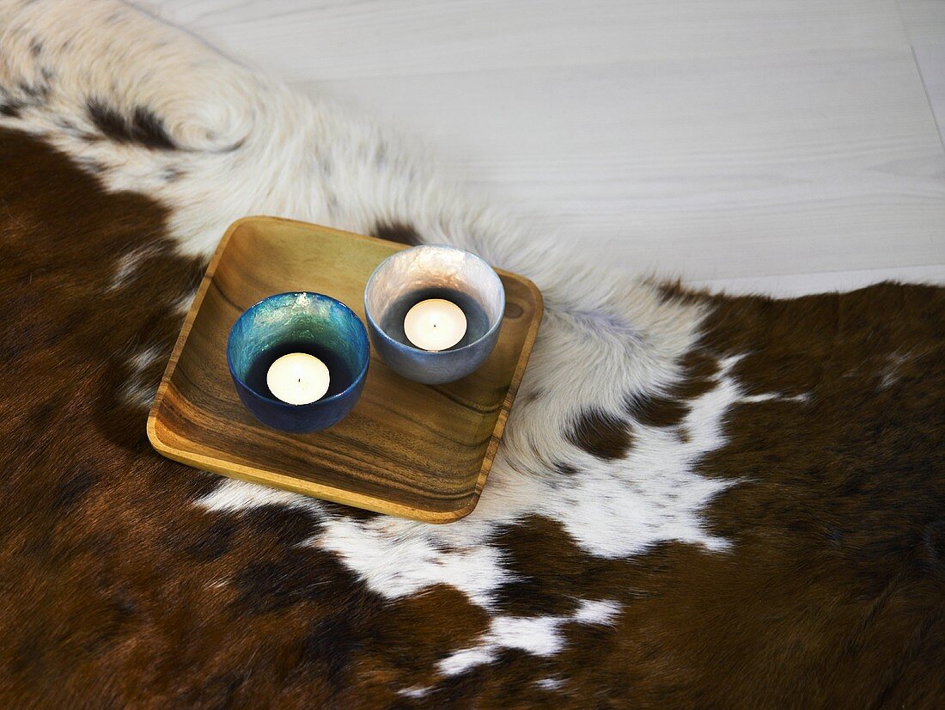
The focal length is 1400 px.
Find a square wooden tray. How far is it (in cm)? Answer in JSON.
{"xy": [388, 413], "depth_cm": 82.5}
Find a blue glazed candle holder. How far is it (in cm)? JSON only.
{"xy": [310, 339], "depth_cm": 82.5}
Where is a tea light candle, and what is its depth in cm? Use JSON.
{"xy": [298, 378], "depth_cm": 79.9}
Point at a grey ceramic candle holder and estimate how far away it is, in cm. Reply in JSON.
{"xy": [434, 284], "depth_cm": 84.8}
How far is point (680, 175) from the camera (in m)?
1.017
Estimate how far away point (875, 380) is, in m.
0.874
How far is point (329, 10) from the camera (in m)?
1.088
